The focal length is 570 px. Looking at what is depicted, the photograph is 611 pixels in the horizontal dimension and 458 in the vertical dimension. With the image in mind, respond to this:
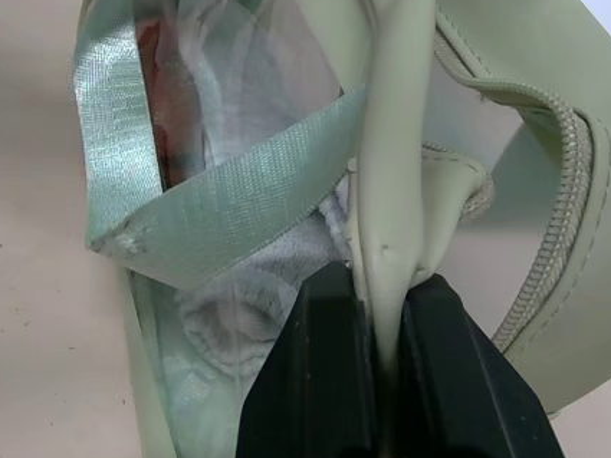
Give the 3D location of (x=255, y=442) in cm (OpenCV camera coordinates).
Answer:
(-0.6, 2.4, 6.4)

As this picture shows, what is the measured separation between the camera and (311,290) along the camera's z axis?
0.08m

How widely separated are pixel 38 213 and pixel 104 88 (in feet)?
0.26

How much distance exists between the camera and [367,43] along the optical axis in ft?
0.36

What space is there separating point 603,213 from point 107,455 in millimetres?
155

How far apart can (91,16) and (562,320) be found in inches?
5.79

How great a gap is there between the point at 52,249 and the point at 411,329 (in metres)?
0.17

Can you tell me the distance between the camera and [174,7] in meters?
0.17

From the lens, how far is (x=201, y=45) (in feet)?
0.57

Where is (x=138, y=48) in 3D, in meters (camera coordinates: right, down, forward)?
(-0.051, -0.055, 0.172)

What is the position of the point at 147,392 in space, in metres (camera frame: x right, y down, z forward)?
(-0.051, 0.053, 0.186)

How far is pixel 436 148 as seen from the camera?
0.10 metres

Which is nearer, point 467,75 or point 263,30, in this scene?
point 467,75

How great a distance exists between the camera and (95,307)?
7.98 inches

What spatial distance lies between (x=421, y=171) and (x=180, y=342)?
0.12m

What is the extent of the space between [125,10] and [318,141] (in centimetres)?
9.2

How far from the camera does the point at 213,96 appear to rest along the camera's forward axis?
0.569 ft

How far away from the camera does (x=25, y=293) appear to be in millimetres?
195

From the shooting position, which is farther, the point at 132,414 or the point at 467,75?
the point at 132,414

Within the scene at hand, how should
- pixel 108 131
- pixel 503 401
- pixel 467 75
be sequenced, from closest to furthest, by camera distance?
pixel 503 401, pixel 467 75, pixel 108 131

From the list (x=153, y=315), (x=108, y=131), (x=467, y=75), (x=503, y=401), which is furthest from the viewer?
(x=153, y=315)

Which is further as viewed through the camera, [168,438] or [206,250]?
[168,438]

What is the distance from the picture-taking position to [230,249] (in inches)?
4.79
